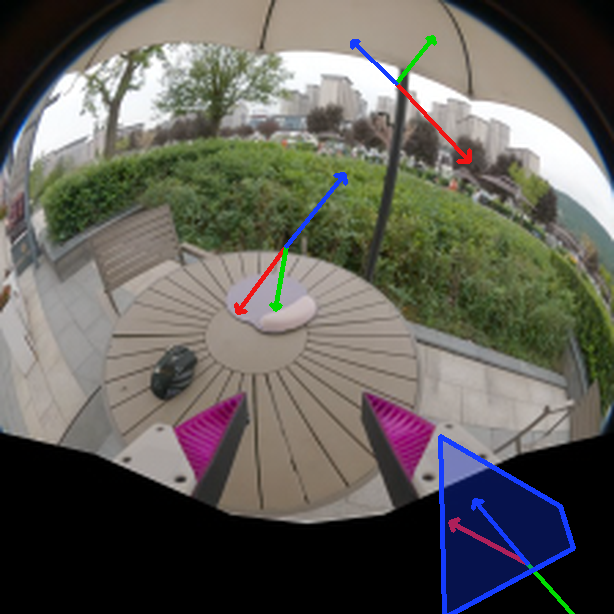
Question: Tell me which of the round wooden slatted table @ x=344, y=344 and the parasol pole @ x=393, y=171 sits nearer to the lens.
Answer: round wooden slatted table

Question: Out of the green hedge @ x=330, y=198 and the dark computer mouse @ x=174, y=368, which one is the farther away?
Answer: green hedge

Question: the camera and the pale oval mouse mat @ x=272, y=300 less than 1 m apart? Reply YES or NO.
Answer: YES

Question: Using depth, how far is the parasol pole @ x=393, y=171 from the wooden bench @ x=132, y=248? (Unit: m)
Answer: 1.252

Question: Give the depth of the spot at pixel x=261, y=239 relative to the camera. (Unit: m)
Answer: 2.144

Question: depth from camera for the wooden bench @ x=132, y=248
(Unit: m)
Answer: 0.902

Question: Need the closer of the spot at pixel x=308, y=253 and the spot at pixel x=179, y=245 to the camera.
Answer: spot at pixel x=179, y=245

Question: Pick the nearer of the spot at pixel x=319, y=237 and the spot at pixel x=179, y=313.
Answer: spot at pixel x=179, y=313

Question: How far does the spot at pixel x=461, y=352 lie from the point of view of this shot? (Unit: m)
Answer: 1.645

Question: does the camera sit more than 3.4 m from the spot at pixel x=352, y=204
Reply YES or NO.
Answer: NO

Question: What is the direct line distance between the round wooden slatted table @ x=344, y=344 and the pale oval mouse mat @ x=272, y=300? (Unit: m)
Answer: 0.226

